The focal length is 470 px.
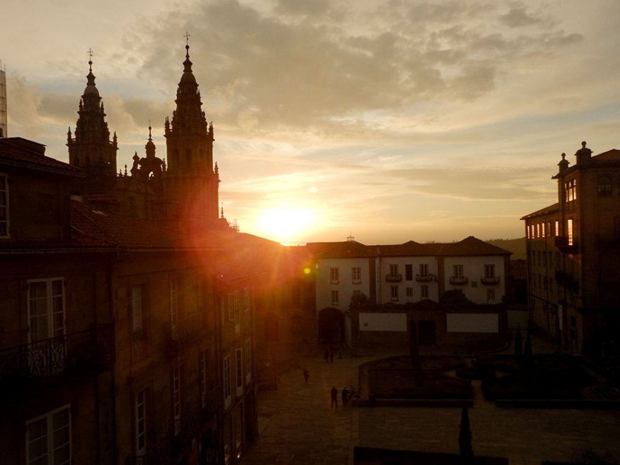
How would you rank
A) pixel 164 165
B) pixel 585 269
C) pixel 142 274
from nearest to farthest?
pixel 142 274
pixel 585 269
pixel 164 165

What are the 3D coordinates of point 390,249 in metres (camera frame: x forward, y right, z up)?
(61.12, 10.35, -2.26)

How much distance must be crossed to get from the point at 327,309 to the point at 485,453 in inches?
1451

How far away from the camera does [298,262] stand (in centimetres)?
6236

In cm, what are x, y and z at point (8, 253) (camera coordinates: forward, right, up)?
(884, -580, -42)

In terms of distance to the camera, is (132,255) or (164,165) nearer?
(132,255)

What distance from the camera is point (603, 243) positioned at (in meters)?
42.3

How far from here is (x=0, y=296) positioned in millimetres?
9208

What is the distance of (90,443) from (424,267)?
168 feet

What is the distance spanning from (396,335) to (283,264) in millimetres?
17762

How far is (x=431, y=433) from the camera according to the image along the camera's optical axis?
2704cm

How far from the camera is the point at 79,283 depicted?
11.4 meters

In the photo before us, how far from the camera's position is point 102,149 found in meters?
76.1

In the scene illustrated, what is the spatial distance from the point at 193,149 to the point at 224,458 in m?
56.5

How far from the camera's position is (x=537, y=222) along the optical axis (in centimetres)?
5795

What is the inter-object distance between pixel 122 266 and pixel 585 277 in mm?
42254

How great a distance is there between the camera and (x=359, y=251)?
6064 centimetres

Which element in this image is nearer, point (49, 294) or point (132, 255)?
point (49, 294)

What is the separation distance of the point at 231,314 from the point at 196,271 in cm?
569

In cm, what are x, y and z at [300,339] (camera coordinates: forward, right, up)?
(5694, -117, -1315)

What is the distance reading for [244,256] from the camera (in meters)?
51.3

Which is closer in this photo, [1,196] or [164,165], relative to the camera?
[1,196]

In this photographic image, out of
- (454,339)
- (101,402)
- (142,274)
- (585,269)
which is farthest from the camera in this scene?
(454,339)
